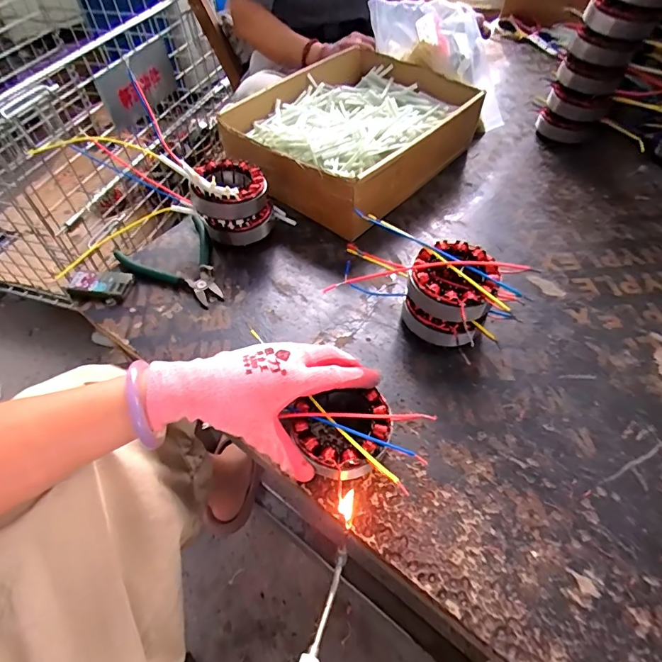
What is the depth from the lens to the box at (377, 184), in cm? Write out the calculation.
Edges: (218, 129), (484, 93)
Physical size across the line of sight ≈ 39.3 cm
Size in pixels = √((484 − 218)² + (129 − 93)²) = 268 px
Focal length ≈ 430 px
Distance = focal length × physical size / size in pixels = 430 × 39.3 / 268 = 63.1 cm
